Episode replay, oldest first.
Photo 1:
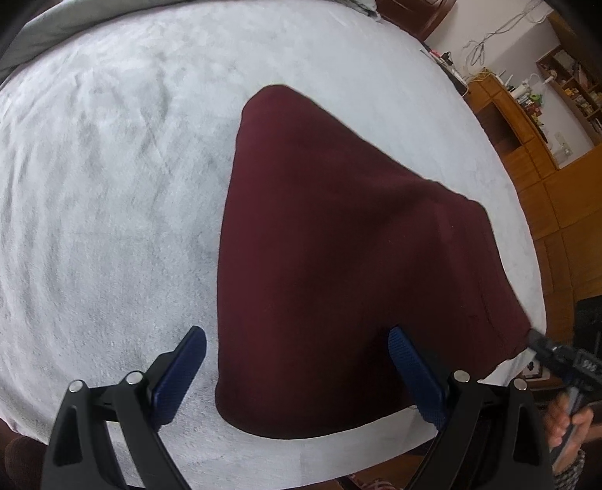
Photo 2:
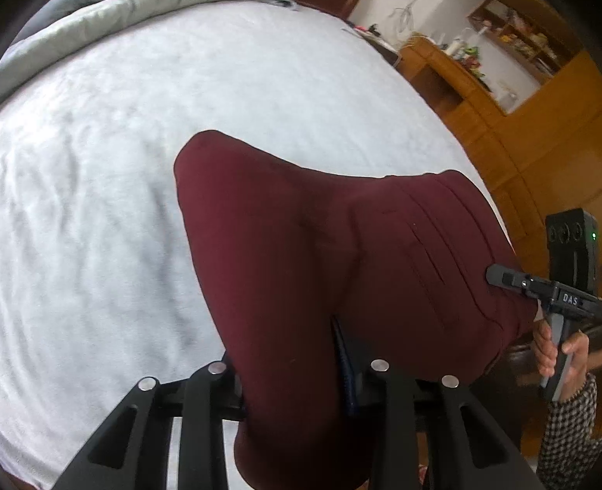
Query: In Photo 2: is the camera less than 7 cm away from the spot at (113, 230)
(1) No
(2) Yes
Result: 1
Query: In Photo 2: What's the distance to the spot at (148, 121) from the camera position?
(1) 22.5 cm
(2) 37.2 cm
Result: 1
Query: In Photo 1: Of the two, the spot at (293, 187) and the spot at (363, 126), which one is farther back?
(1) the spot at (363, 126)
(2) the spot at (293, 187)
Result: 1
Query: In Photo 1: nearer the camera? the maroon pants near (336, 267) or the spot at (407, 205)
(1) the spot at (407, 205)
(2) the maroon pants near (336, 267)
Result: 2
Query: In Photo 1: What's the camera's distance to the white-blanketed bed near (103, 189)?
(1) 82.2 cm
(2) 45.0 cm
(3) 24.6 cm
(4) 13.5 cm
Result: 4
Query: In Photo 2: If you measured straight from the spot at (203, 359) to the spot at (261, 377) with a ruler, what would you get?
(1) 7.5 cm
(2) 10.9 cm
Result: 2
